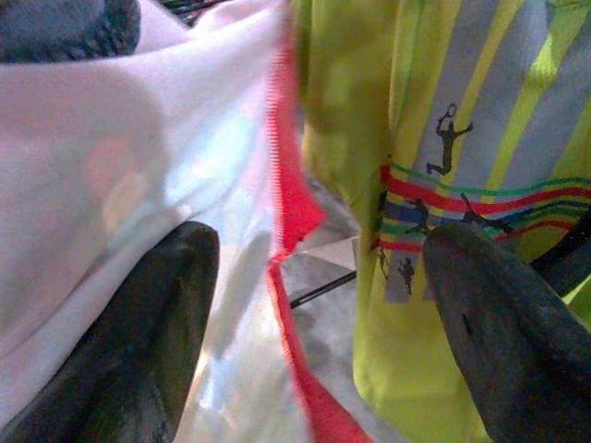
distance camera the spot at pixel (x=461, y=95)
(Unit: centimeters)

20.2 cm

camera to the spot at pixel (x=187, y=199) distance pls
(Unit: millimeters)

97 mm

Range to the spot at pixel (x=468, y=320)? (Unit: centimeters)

7.9 cm

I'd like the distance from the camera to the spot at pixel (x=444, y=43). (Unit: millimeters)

195 mm

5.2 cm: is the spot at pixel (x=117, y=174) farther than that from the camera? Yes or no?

yes

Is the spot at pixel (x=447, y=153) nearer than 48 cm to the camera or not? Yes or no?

yes

